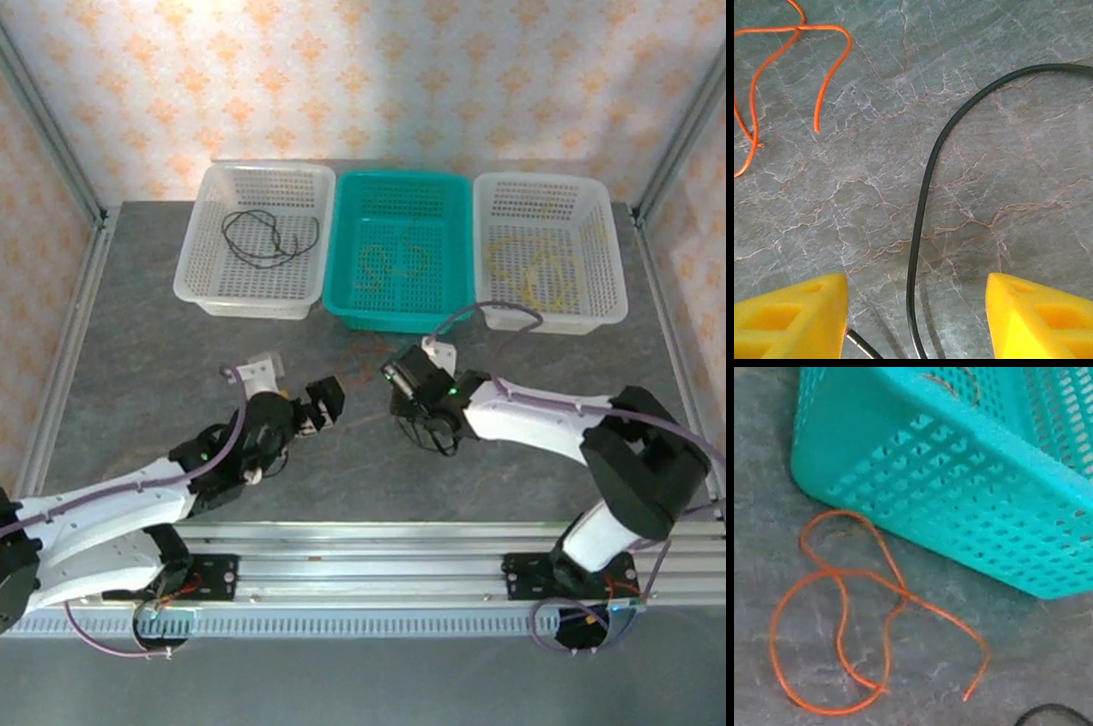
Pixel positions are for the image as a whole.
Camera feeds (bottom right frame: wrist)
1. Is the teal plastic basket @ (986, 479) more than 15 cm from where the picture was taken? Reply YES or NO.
YES
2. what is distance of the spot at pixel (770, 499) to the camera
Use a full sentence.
Relative to the camera, the spot at pixel (770, 499) sits at a depth of 28.8 cm.
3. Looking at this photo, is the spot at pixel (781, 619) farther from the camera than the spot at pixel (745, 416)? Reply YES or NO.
NO
